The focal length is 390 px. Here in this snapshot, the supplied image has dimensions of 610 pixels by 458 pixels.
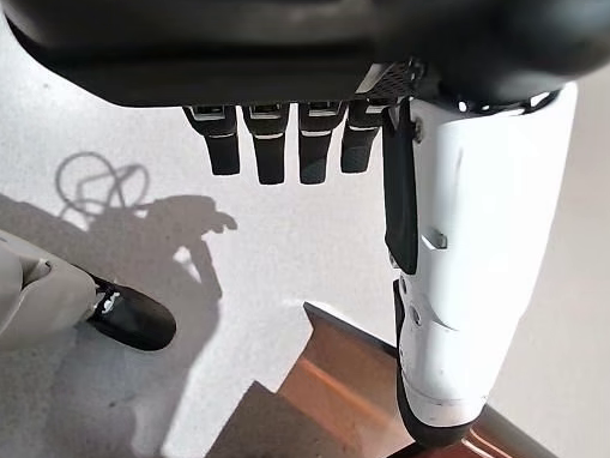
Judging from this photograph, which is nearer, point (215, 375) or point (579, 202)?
point (215, 375)

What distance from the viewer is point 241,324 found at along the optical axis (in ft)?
1.838

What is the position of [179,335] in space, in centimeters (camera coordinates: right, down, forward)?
(-17.0, 14.2, 52.7)

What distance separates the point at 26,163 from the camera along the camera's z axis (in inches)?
18.50

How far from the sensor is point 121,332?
1.534 ft

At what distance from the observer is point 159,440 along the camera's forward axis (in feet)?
1.659

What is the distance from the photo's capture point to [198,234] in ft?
1.791

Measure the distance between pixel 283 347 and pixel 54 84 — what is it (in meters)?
0.476

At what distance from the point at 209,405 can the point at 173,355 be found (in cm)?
8.5

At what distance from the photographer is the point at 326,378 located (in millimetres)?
604

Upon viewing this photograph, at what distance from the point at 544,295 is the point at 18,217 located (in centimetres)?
94.1

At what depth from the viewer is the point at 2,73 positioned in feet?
1.526

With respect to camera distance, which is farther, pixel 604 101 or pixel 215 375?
pixel 604 101

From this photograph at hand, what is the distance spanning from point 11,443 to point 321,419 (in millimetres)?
392

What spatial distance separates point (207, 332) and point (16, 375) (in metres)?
0.224

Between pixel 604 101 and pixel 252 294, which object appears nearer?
pixel 252 294

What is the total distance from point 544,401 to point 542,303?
18.8 cm

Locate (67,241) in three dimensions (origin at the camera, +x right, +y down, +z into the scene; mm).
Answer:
(-300, 16, 482)

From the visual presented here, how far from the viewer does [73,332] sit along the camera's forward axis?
478mm

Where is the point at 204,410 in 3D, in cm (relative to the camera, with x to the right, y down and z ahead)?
(-13.5, 24.2, 53.0)

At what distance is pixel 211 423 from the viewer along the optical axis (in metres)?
0.533
